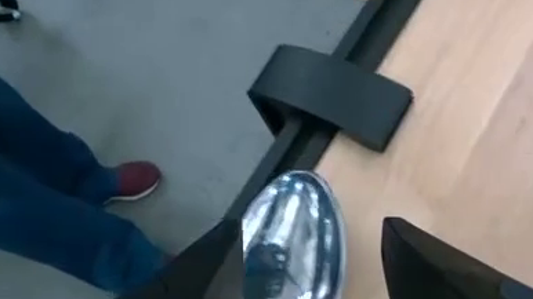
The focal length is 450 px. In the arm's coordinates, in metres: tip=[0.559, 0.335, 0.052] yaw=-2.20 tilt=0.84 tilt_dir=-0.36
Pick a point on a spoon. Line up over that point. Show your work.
Spoon: pixel (293, 261)
Spot straight below the gripper: (324, 253)
Gap right in the image ≈ -0.009 m
Gap up in the image ≈ -0.001 m
Image right, in the arm's axes = (cos(yaw), sin(yaw)) = (cos(-2.20), sin(-2.20)) = (-0.589, -0.808)
Image up, in the arm's axes = (-sin(yaw), cos(yaw)) = (0.808, -0.589)
Move = gap right × image right + gap up × image up = -0.009 × (-0.589, -0.808) + (-0.001) × (0.808, -0.589) = (0.004, 0.008) m
New position = tip + move = (0.559, 0.335) + (0.004, 0.008) = (0.563, 0.343) m
Length of the move = √(0.004² + 0.008²) = 0.009 m
Lined up to begin with (within 0.02 m)? 0.009 < 0.02, so yes
